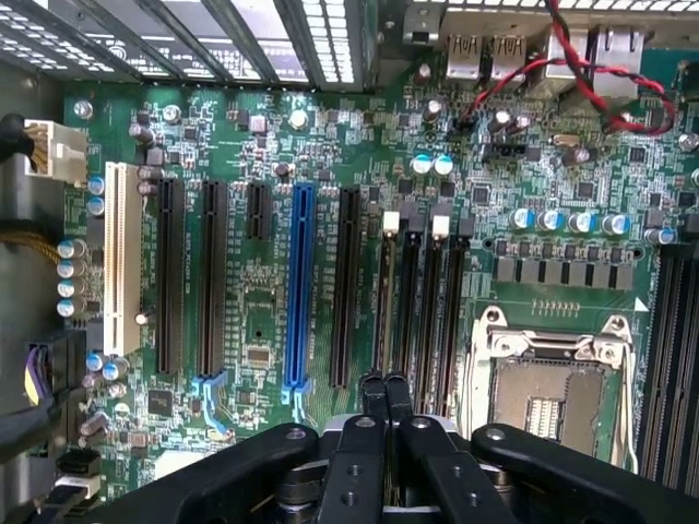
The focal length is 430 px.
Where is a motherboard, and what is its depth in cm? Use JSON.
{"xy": [287, 242], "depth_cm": 19.8}
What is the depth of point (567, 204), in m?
0.189
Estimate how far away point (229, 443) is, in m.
0.207
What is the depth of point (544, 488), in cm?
9.1
